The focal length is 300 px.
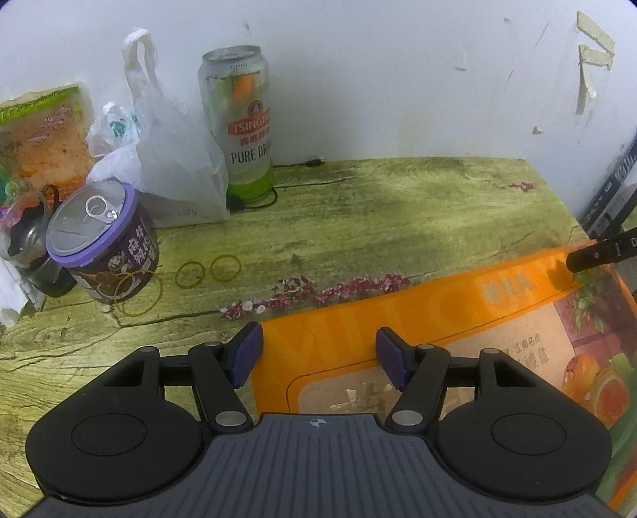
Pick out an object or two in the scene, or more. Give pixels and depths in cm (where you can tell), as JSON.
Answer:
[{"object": "purple-lidded tin", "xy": [103, 247], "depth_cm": 19.0}, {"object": "glass jar", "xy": [23, 239]}, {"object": "beer can", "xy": [246, 132], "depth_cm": 24.9}, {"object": "white plastic bag", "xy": [167, 159], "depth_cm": 21.1}, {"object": "flat orange gift box", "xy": [458, 319], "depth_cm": 17.0}, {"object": "snack packet", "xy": [39, 132]}]

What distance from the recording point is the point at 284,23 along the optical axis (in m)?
0.219

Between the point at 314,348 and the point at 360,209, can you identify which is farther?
the point at 360,209

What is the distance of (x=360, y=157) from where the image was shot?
1.248 feet

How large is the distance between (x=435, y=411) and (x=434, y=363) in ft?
0.080

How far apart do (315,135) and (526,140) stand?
0.381m

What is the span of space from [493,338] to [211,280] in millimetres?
235

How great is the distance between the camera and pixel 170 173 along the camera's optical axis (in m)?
0.221

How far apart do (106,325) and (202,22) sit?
0.300 m

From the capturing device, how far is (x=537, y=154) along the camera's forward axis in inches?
16.96

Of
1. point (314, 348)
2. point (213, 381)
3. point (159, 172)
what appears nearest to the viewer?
point (213, 381)

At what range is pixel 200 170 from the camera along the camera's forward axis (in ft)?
0.753

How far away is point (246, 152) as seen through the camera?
26.6 cm

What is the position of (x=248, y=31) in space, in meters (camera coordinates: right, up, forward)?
(-0.067, 0.222, 0.218)

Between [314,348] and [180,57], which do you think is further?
[180,57]

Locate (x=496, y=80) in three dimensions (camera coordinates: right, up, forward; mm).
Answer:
(247, 252, 303)

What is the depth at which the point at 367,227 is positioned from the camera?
12.20 inches

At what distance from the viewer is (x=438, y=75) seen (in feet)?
0.966
